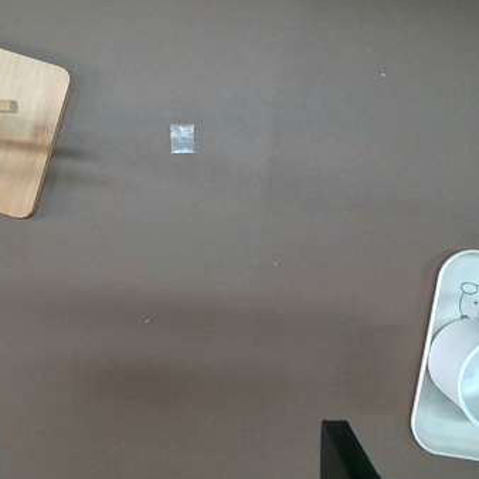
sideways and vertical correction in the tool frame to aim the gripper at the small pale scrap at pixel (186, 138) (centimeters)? 0.2 cm left, 12.0 cm up.
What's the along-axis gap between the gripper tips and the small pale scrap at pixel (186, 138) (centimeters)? 41.4 cm.
